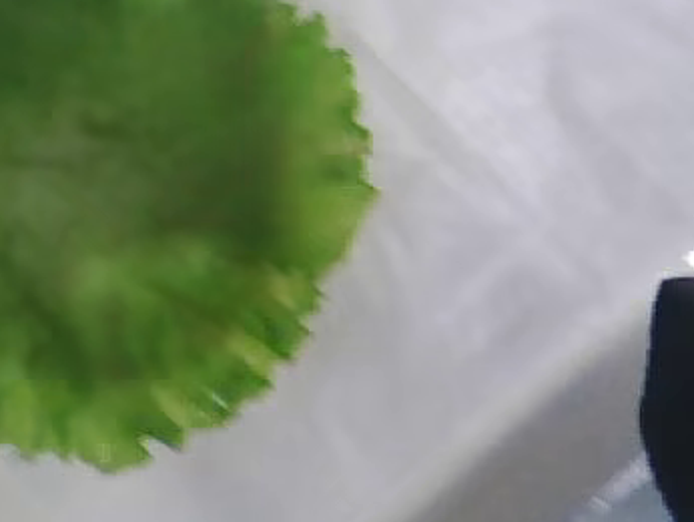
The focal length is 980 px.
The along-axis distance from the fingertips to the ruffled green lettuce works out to 8.2 cm.
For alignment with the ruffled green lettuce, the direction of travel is left.
